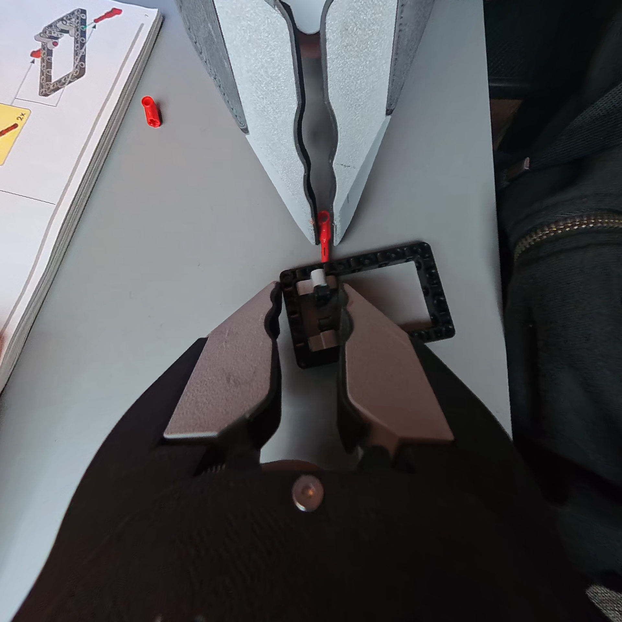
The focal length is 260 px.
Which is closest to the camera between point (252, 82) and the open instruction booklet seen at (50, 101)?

point (252, 82)

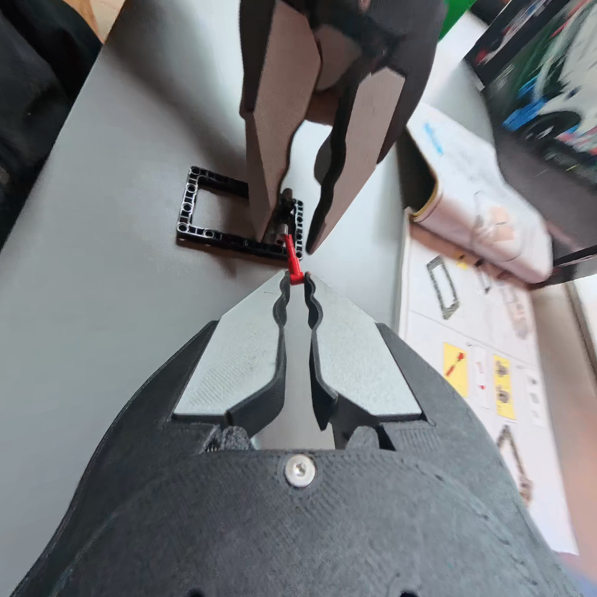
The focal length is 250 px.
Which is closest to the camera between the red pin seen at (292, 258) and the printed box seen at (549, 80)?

the red pin

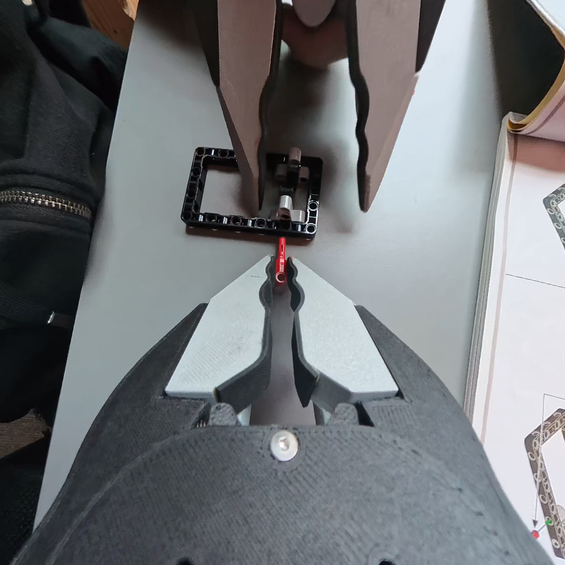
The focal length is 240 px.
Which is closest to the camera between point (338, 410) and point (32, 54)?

point (338, 410)

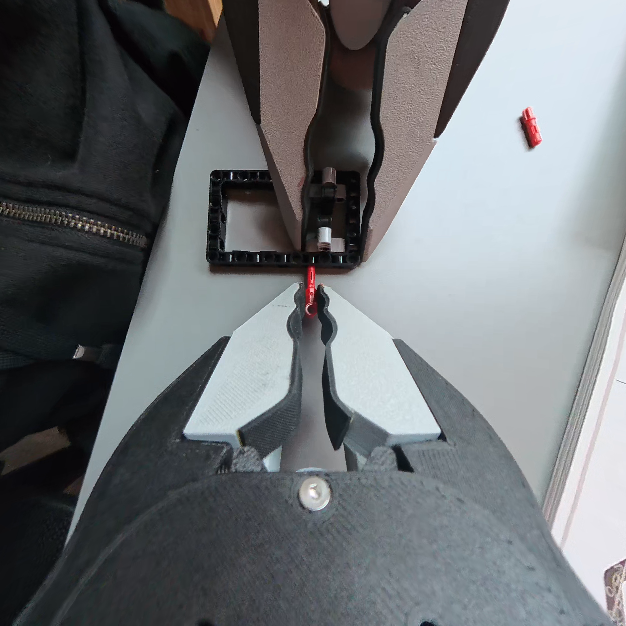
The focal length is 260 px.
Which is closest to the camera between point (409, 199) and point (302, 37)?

point (302, 37)

